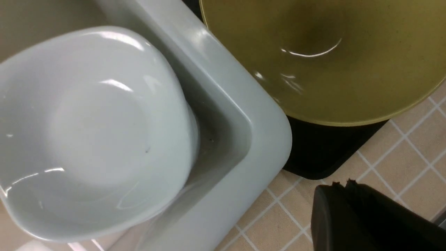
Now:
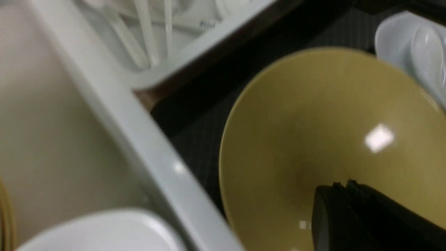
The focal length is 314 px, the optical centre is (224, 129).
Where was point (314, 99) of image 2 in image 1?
out of view
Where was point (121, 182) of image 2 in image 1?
hidden
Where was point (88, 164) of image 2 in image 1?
[62, 23]
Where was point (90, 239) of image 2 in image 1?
[66, 67]
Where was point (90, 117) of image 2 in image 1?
out of view
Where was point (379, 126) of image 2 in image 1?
out of view
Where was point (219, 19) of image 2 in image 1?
out of view
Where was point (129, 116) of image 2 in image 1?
out of view
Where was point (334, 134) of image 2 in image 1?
out of view
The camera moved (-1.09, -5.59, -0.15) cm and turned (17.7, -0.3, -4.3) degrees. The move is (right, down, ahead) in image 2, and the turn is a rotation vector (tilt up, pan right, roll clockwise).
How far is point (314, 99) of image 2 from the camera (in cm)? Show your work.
Match in image 1: out of view, so can't triangulate
Estimated depth ~ 33.2 cm
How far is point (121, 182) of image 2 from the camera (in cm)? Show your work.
Match in image 1: hidden, so can't triangulate
Estimated depth ~ 34.1 cm
